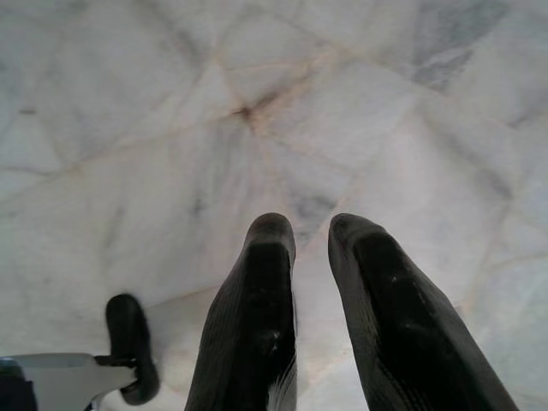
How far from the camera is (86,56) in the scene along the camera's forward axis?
2.752ft

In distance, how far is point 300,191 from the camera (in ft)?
2.225

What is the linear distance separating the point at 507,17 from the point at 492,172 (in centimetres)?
39.2

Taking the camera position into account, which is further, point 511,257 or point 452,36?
point 452,36

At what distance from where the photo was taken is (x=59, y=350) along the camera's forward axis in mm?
656

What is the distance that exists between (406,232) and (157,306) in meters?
0.493

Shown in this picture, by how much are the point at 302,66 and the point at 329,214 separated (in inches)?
12.27

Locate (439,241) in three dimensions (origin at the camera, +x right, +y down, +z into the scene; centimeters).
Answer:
(31.3, 6.8, 65.4)

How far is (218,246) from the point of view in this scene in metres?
0.668

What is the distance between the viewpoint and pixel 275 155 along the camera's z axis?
0.689m

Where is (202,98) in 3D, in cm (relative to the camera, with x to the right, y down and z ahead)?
(-14.8, -21.9, 71.0)

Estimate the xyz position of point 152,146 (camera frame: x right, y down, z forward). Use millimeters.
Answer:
(-247, -118, 700)

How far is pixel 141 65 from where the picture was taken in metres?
0.768

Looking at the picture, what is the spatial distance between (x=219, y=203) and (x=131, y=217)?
0.577 feet

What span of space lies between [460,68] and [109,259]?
81.5cm

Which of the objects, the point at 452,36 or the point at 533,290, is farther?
the point at 452,36

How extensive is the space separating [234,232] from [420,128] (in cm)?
42.5

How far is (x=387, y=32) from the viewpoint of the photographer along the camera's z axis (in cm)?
72.4

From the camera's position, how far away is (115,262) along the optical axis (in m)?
0.668

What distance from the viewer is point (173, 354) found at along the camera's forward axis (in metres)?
0.644
